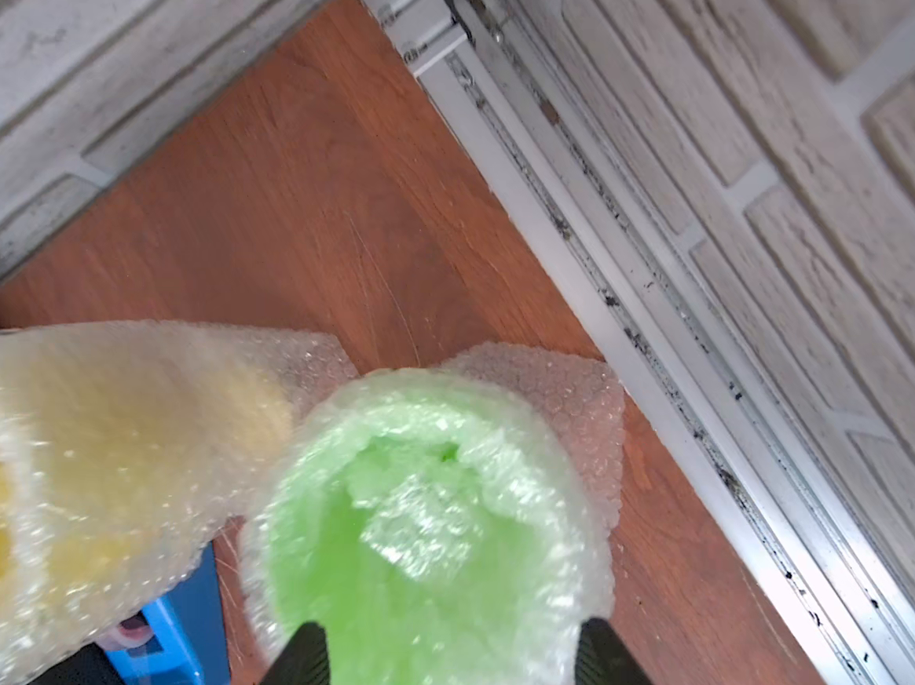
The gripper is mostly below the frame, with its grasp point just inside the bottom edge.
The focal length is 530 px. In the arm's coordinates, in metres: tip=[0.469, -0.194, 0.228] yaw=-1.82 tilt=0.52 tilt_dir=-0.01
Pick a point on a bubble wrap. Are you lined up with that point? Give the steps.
Bubble wrap: at (23, 477)
Where the gripper would land: (509, 462)
Error right in the picture ~ -0.132 m
Error up in the picture ~ 0.018 m, after correcting for the viewing angle (in raw pixels, the point is below the landing spot)
Picture right, in the arm's axes = (cos(yaw), sin(yaw)) = (cos(-1.82), sin(-1.82)) = (-0.247, -0.969)
Picture up, in the arm's axes = (-sin(yaw), cos(yaw)) = (0.969, -0.247)
Move = error right * picture right + error up * picture up = -0.132 * (-0.247, -0.969) + 0.018 * (0.969, -0.247) = (0.050, 0.123) m
Target = tip + move = (0.469, -0.194) + (0.050, 0.123) = (0.519, -0.071) m
Distance to move = sqrt(0.050**2 + 0.123**2) = 0.133 m
Lined up (within 0.02 m)? 0.133 >= 0.02, so no
